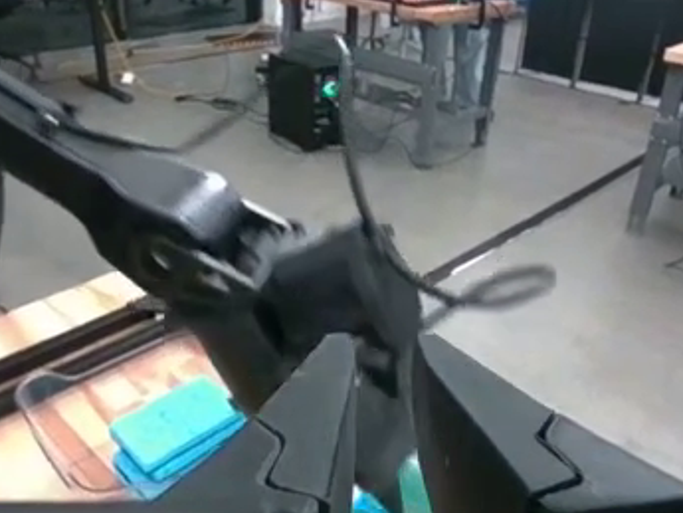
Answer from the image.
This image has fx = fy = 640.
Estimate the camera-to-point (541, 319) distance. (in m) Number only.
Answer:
2.37
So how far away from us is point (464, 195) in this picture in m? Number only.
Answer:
3.34
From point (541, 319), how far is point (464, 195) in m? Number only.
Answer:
1.12
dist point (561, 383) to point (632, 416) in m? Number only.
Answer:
0.23
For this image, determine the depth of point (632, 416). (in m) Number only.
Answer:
1.93
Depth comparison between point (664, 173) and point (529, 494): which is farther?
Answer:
point (664, 173)
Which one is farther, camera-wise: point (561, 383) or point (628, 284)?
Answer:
point (628, 284)
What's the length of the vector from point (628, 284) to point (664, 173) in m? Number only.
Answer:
0.68
